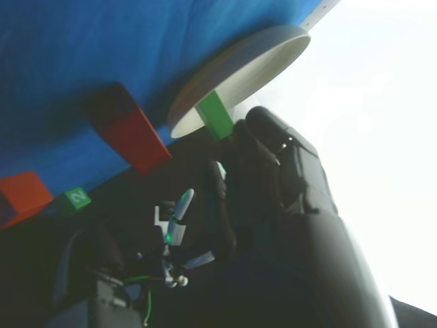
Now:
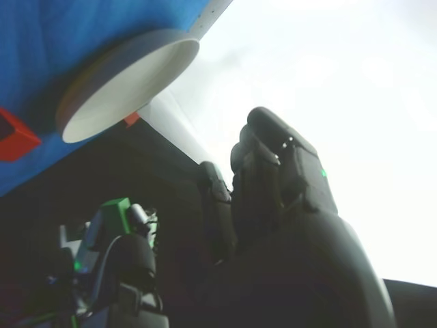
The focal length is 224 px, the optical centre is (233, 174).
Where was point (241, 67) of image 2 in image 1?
[340, 69]
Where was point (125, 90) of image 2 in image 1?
[223, 90]
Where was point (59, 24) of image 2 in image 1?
[203, 18]
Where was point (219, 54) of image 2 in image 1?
[317, 54]
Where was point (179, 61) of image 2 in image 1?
[280, 61]
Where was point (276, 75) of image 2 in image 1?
[383, 77]
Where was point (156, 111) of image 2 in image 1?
[239, 112]
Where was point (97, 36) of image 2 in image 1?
[226, 32]
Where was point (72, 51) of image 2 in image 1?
[201, 48]
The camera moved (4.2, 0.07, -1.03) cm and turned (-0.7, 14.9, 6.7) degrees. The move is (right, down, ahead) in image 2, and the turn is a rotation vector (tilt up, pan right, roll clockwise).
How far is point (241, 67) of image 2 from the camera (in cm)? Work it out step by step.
Same point in image 1: (340, 69)
Lens distortion: small
Corrected for the turn = (340, 69) rotated by (0.7, -14.9, -6.7) degrees = (264, 66)
Disparity in x = 264 − 241 = 23 px
Pixels from centre = 264 − 233 = 31 px
Depth = (focal length × move right − pixels from centre × move ahead) ÷ disparity = (224 × 4.2 − 31 × (-1.03)) ÷ 23 = (940.8 − (-31.93)) ÷ 23 = 972.73 ÷ 23 = 42.3 cm
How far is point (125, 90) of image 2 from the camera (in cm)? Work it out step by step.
Same point in image 1: (223, 90)
Lens distortion: small
Corrected for the turn = (223, 90) rotated by (0.7, -14.9, -6.7) degrees = (152, 88)
Disparity in x = 152 − 125 = 27 px
Pixels from centre = 152 − 233 = -81 px
Depth = (focal length × move right − pixels from centre × move ahead) ÷ disparity = (224 × 4.2 − (-81) × (-1.03)) ÷ 27 = (940.8 − 83.43) ÷ 27 = 857.37 ÷ 27 = 31.8 cm
